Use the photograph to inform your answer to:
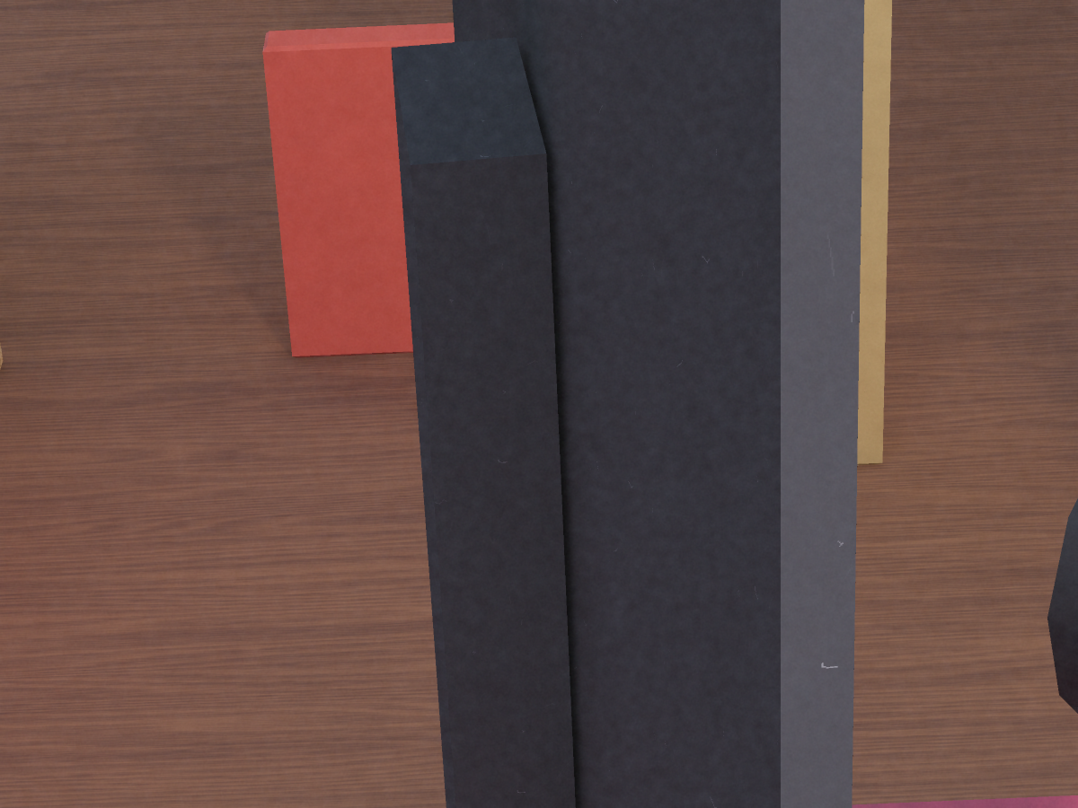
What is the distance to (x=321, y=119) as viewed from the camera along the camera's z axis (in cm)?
284.0

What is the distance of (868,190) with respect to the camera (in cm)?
260.2

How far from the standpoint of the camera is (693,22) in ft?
1.10

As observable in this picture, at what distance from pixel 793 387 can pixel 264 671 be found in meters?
2.23

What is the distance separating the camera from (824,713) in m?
0.32

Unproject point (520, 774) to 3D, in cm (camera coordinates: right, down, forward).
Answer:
(-0.4, 7.7, 60.3)

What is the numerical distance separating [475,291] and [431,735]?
1.89m

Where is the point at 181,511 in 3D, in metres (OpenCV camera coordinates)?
(-0.336, 0.101, 2.731)

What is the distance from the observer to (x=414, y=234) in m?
0.54

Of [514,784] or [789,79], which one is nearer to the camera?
[789,79]

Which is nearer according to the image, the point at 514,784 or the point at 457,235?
the point at 457,235

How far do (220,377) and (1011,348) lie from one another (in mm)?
799

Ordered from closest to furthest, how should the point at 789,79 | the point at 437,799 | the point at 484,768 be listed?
1. the point at 789,79
2. the point at 484,768
3. the point at 437,799

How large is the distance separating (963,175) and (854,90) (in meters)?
3.04

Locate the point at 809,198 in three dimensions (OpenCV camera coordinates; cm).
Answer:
(2.6, -2.0, 28.4)

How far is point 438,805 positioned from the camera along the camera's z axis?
7.644ft

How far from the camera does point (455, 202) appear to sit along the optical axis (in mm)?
536

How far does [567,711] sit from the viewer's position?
1.957ft

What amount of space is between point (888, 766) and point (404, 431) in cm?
69.4

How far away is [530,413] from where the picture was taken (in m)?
0.56

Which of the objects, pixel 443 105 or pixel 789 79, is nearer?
pixel 789 79

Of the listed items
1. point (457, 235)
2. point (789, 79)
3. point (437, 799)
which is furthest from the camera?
point (437, 799)

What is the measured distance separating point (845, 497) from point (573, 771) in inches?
12.23
